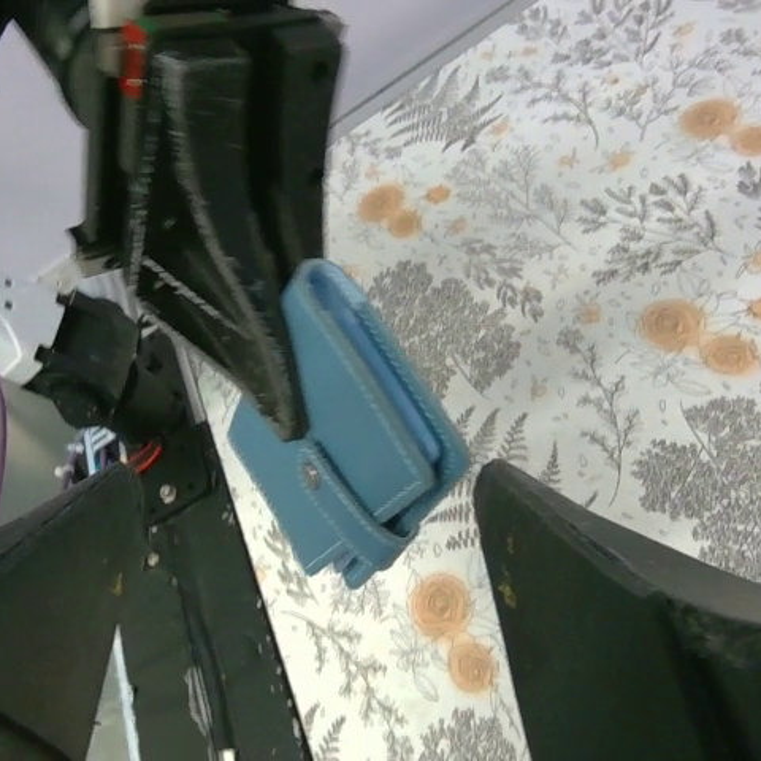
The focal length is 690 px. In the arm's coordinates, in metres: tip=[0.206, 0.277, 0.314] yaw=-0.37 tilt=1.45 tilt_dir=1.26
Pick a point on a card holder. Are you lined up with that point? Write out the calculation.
Card holder: at (357, 479)
Spot straight below the gripper: (560, 684)
Gap right in the image ≈ -0.015 m
Gap up in the image ≈ 0.027 m
Image right, in the arm's axes = (cos(yaw), sin(yaw)) = (cos(-0.37), sin(-0.37)) = (0.932, -0.362)
Image up, in the arm's axes = (-sin(yaw), cos(yaw)) = (0.362, 0.932)
Move = gap right · image right + gap up · image up = -0.015 · (0.932, -0.362) + 0.027 · (0.362, 0.932) = (-0.004, 0.031) m
New position = tip + move = (0.206, 0.277) + (-0.004, 0.031) = (0.202, 0.308) m
Distance to move = √((-0.004)² + 0.031²) = 0.031 m
Lined up (within 0.02 m)? 0.031 ≥ 0.02, so no
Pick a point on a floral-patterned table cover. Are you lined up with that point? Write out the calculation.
Floral-patterned table cover: at (652, 217)
Spot straight below the gripper: (560, 684)
Gap right in the image ≈ 0.123 m
Gap up in the image ≈ 0.304 m
Image right, in the arm's axes = (cos(yaw), sin(yaw)) = (cos(-0.37), sin(-0.37)) = (0.932, -0.362)
Image up, in the arm's axes = (-sin(yaw), cos(yaw)) = (0.362, 0.932)
Move = gap right · image right + gap up · image up = 0.123 · (0.932, -0.362) + 0.304 · (0.362, 0.932) = (0.225, 0.239) m
New position = tip + move = (0.206, 0.277) + (0.225, 0.239) = (0.431, 0.516) m
Distance to move = √(0.225² + 0.239²) = 0.328 m
Lined up (within 0.02 m)? 0.328 ≥ 0.02, so no
